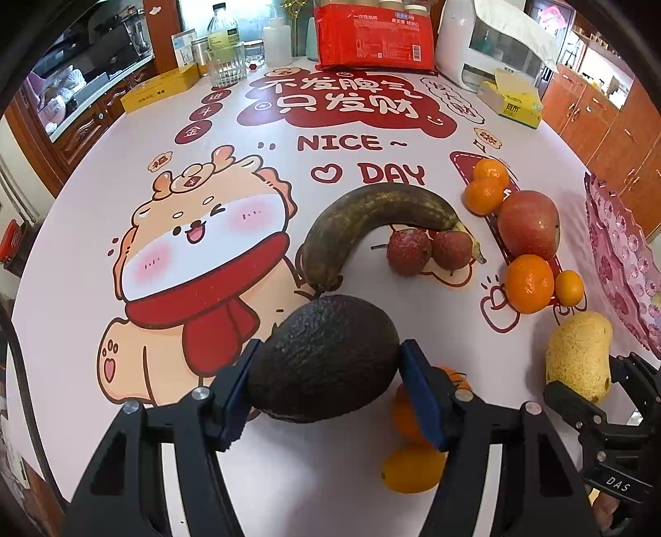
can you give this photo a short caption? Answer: gripper holding an avocado over a cartoon-print table
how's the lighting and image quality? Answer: bright and mostly clear, with wide-angle distortion
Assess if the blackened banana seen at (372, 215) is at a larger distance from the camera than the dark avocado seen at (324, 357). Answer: yes
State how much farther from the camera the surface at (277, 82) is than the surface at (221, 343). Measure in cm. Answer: 19.9
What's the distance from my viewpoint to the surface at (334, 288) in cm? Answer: 17.1
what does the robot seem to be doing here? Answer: picking up or moving an avocado
